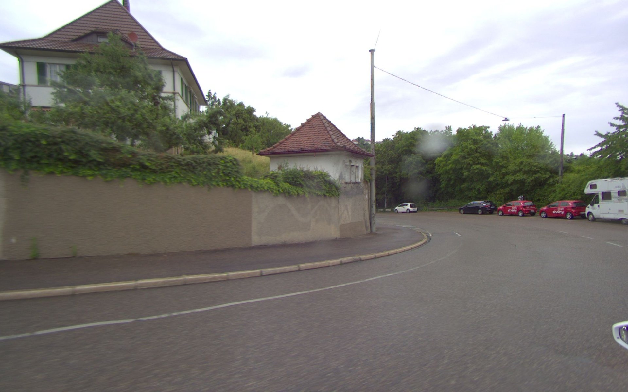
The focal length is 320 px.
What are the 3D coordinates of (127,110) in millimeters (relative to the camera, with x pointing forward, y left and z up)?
(11781, 6897, 3105)

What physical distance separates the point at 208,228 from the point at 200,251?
0.65 m

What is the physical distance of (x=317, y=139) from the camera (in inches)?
577

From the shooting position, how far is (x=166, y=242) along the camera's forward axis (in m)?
8.19

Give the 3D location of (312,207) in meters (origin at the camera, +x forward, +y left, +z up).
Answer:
(12.55, 0.16, -0.36)

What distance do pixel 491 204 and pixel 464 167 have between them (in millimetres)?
7870

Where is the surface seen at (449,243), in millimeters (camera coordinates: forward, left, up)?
(13821, -5702, -1879)

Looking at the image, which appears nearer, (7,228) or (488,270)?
(7,228)

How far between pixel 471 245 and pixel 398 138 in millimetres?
47294

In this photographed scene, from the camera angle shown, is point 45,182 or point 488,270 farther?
point 488,270

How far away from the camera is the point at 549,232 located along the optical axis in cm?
1702

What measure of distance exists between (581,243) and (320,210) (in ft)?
33.6

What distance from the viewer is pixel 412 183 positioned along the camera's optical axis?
164 ft

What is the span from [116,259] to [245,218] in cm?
361

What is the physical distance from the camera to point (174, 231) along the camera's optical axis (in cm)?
836

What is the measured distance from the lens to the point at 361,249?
10.7 m

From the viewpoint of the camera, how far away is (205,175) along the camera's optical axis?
29.5ft

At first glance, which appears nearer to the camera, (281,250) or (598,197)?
(281,250)

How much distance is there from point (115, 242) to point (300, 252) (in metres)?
4.66

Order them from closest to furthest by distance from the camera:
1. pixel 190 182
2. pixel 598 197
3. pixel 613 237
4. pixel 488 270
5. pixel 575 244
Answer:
pixel 488 270, pixel 190 182, pixel 575 244, pixel 613 237, pixel 598 197

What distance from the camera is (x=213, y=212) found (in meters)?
9.12

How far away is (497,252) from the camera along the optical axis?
11.1 metres

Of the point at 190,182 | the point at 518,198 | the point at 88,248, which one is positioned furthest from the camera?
the point at 518,198
